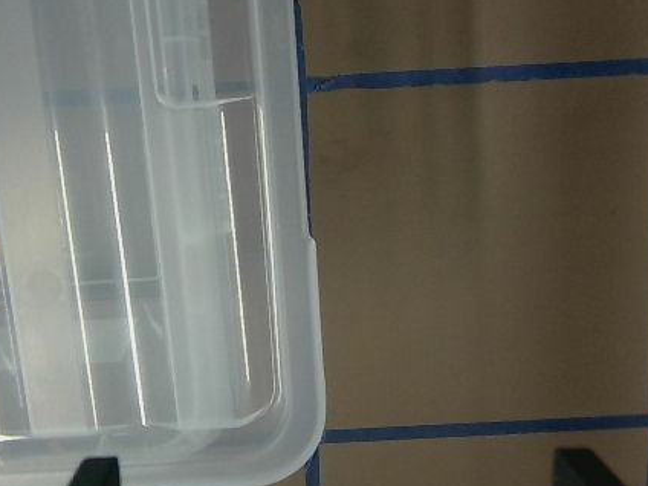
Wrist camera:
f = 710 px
* **the surface at (517, 378) distance to camera (centimetres):** 49.6
* **Distance (the surface at (630, 309), the surface at (314, 382)) (centimetres):** 26.8
* **line length the surface at (311, 194) to the surface at (485, 268) (centimetres):** 12.5
* **lens-to-surface at (401, 168) distance (centimetres):** 45.4
